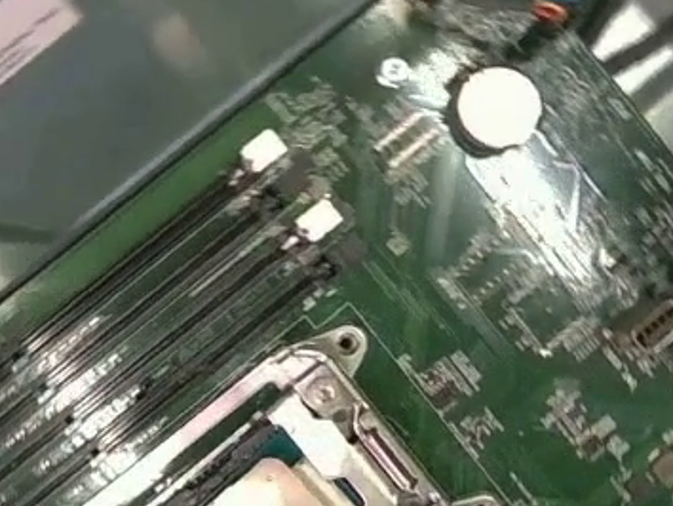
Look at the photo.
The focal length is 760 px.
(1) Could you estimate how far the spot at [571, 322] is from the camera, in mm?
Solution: 203 mm
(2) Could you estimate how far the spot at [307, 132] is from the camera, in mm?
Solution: 196 mm
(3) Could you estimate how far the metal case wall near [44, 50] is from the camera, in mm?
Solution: 89 mm
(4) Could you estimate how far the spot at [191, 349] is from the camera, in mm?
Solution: 190 mm
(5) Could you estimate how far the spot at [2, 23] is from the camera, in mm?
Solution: 76 mm
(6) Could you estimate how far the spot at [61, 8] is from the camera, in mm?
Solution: 83 mm
